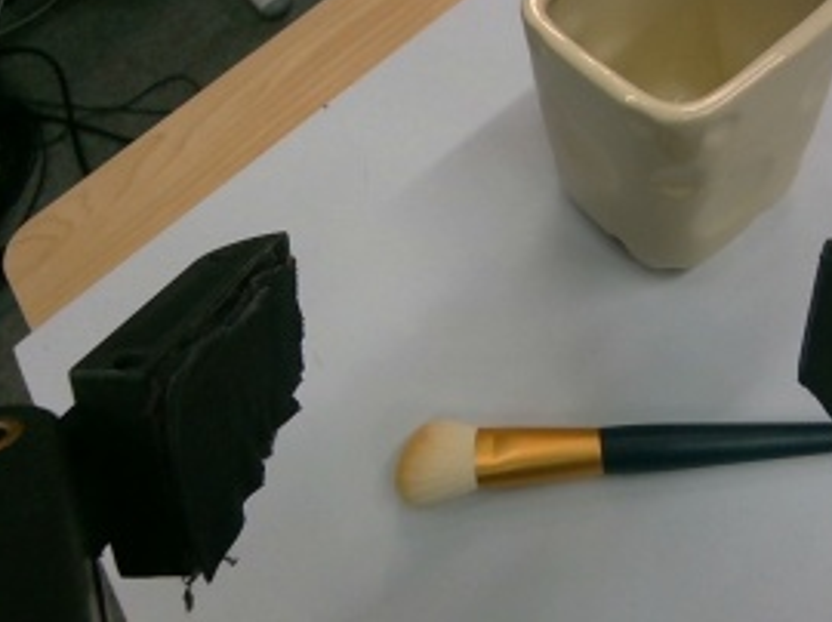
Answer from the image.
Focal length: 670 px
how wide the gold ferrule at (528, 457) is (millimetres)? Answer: 18 mm.
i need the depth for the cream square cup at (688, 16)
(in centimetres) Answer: 26.4 cm.
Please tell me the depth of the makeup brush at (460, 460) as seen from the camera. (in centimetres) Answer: 24.5 cm.
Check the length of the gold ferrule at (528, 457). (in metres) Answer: 0.045 m.
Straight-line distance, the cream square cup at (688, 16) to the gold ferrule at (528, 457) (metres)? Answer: 0.181 m.
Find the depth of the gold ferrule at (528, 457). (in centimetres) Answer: 24.3 cm.
